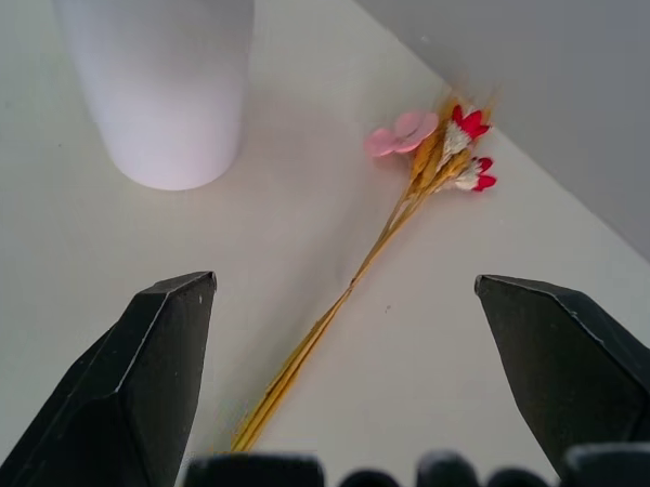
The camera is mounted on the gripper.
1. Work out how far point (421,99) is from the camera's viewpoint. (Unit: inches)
About 13.4 in.
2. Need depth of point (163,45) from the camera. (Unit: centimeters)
About 14.9 cm.
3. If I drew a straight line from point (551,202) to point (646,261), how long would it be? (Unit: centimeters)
About 9.5 cm.
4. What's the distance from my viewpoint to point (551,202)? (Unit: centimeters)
About 34.0 cm.
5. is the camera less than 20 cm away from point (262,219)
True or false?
False.
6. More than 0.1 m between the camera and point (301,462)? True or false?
False.
